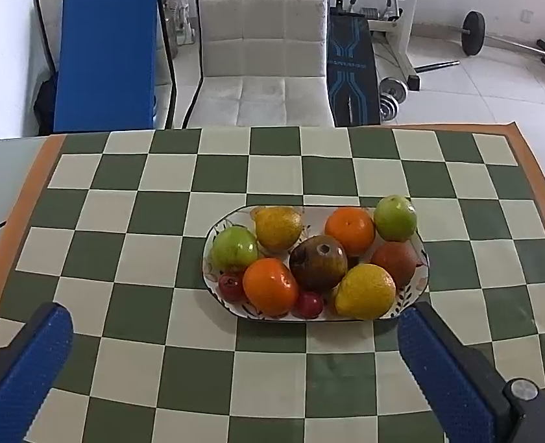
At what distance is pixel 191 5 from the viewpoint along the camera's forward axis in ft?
6.721

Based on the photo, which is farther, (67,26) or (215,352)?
(67,26)

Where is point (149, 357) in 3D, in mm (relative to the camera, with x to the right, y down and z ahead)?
(-136, 157, 420)

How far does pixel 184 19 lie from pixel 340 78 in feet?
3.396

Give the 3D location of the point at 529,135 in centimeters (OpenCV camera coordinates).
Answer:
(136.2, -41.4, 173.6)

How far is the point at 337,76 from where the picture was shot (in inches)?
65.32

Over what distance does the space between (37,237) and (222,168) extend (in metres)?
0.294

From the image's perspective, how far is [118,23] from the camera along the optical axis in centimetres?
94.3

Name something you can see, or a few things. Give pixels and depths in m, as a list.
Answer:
- chair [262, 40]: 1.121 m
- weight bench [352, 49]: 1.738 m
- green checkered tablecloth [165, 397]: 0.395 m

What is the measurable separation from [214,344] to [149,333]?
0.078 meters

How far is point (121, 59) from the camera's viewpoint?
969mm

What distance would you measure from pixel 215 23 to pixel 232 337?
969 mm

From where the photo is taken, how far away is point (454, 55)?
2.139m

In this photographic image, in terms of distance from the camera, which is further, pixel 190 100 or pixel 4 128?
pixel 190 100

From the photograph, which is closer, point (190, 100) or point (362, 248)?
point (362, 248)

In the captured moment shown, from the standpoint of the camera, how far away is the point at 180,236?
20.26 inches

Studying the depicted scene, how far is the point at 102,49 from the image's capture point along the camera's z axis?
955 mm

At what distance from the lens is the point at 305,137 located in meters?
0.624
